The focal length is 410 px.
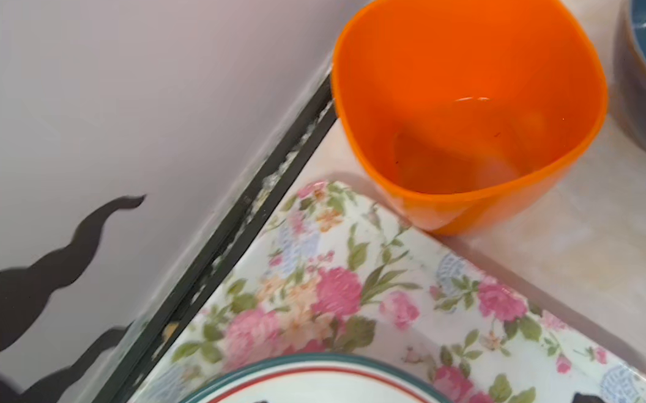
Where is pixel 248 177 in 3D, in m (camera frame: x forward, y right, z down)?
(0.332, -0.052, -0.018)

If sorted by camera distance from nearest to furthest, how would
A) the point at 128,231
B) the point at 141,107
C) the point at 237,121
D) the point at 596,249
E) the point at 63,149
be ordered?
1. the point at 596,249
2. the point at 63,149
3. the point at 141,107
4. the point at 128,231
5. the point at 237,121

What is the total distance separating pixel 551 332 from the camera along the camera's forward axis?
0.170 m

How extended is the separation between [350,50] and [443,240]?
0.103 metres

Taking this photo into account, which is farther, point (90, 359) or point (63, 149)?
point (90, 359)

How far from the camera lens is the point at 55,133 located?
8.90 inches

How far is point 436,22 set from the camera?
0.206 metres

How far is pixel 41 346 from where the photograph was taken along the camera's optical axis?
266 mm

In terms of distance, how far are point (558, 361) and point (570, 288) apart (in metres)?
0.035

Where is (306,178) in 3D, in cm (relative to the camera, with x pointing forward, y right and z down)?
(25.8, -0.7, -1.3)

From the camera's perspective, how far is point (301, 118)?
343 mm

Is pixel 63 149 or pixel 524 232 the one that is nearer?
pixel 524 232

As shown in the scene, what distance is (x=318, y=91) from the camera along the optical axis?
13.67 inches

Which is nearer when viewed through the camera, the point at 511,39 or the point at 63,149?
the point at 511,39

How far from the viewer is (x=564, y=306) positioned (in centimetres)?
18.4

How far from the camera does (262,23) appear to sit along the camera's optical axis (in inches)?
11.39

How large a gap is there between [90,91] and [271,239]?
0.357 feet

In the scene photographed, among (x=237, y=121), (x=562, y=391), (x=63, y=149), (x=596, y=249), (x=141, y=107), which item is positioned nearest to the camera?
(x=562, y=391)

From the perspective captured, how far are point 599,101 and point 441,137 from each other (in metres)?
0.103

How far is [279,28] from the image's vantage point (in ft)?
0.991

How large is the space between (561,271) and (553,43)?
10.7 cm

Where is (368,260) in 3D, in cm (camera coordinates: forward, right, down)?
(22.2, 2.6, 3.0)

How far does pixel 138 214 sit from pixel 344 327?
146 mm
